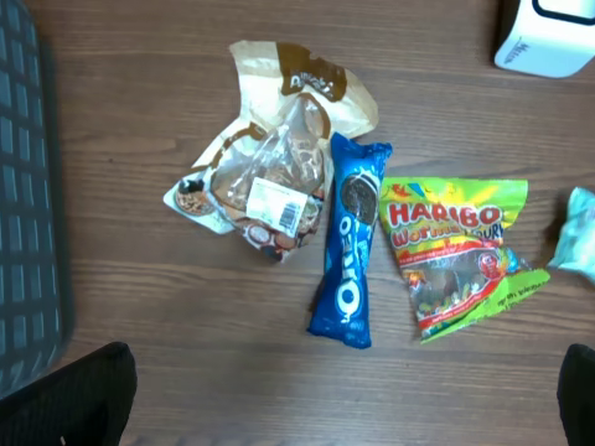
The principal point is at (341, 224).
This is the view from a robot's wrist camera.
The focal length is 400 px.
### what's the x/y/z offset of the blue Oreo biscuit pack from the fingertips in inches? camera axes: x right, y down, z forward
(0.0, 2.2, 10.3)

